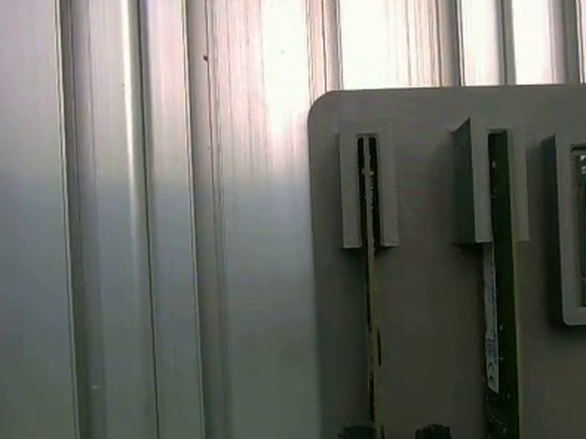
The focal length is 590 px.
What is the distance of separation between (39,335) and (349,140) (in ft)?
0.384

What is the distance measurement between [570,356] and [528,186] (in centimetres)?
5.5

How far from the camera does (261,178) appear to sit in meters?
0.191

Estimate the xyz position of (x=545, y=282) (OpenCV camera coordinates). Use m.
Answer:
(0.079, 0.020, 0.175)

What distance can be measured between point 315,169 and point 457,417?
3.51 inches

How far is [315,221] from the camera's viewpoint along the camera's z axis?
0.184m

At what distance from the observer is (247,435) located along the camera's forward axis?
0.186m

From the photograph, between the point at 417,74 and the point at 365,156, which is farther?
the point at 417,74

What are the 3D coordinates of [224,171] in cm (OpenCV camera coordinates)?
(-2.1, -1.5, 19.2)

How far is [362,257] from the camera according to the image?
0.181 m

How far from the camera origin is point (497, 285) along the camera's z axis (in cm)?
16.1

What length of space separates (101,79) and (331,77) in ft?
0.244

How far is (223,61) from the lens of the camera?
19.5 centimetres

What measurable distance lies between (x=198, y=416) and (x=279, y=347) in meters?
0.034

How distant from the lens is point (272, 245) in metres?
0.189

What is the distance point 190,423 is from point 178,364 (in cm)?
1.9

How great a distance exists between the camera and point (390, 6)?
19.2 cm

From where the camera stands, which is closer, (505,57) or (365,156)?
(365,156)

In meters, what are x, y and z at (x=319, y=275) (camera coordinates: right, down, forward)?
(0.009, 0.018, 0.183)

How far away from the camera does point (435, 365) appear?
0.577 feet

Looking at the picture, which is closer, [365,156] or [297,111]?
[365,156]
